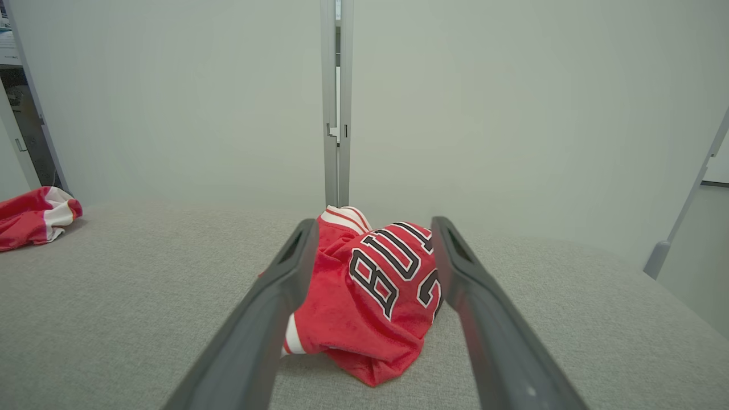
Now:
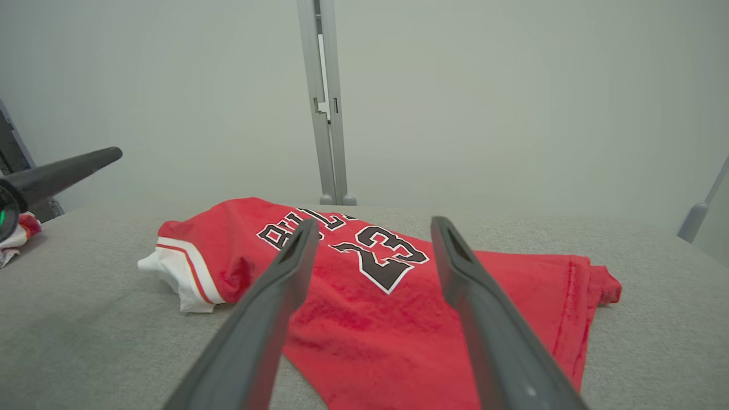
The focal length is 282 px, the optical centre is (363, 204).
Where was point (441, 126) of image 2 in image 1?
[436, 156]
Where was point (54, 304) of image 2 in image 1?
[107, 272]
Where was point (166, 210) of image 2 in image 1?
[193, 207]
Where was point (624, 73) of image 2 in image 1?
[595, 124]
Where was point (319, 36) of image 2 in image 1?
[337, 68]
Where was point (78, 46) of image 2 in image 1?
[120, 57]
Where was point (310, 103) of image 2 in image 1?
[322, 127]
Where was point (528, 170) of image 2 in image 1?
[510, 201]
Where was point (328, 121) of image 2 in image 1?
[337, 143]
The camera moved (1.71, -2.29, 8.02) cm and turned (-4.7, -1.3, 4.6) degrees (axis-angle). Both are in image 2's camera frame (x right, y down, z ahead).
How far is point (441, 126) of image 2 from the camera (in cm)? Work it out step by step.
Same point in image 1: (436, 156)
Lens distortion: small
Corrected for the turn = (436, 156) rotated by (4.7, 1.3, -4.6) degrees = (439, 125)
Disparity in x = 439 - 441 = -2 px, too small to triangulate
Depth ≈ 69.2 cm
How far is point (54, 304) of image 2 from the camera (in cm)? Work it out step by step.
Same point in image 1: (107, 272)
Lens distortion: too large to triangulate
Depth ≈ 28.4 cm
